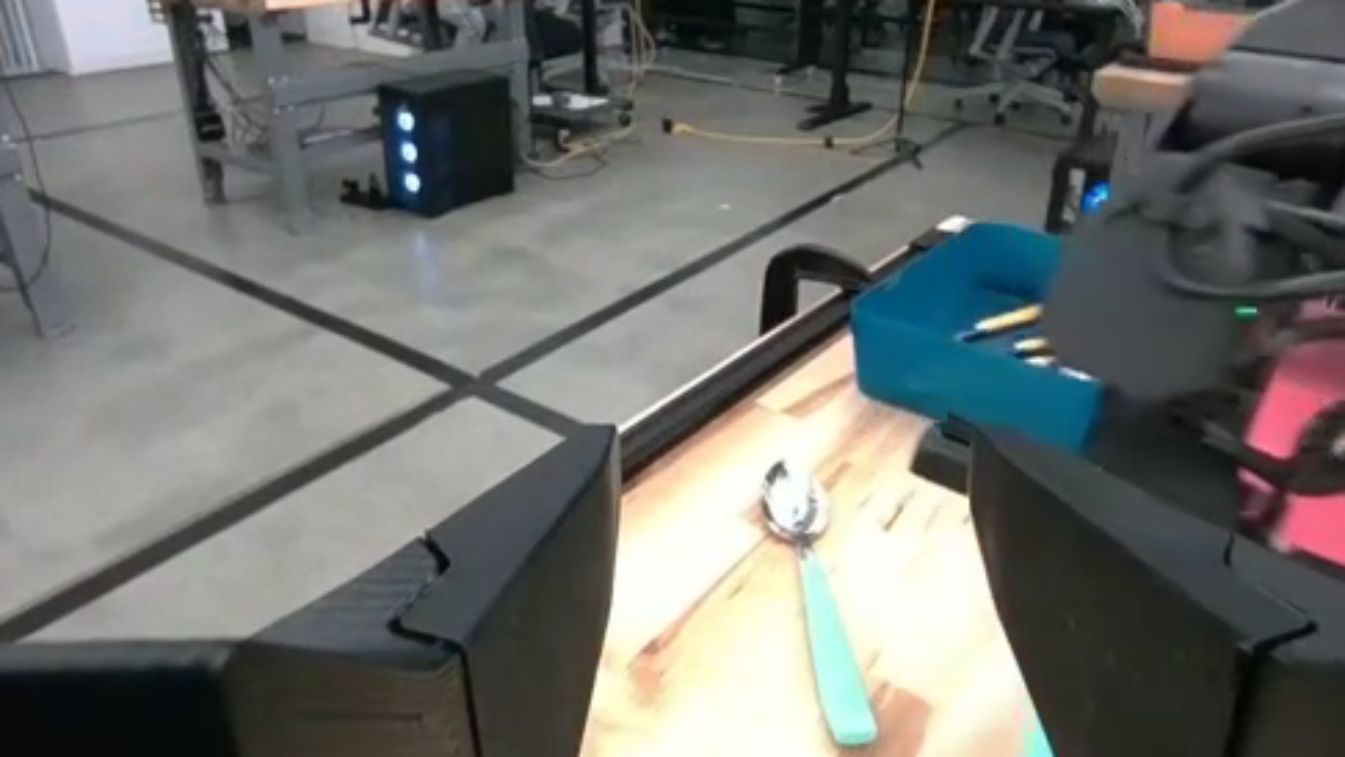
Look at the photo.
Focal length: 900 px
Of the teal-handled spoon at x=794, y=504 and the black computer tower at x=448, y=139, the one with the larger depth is the black computer tower.
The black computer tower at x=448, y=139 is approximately 47.9cm in width.
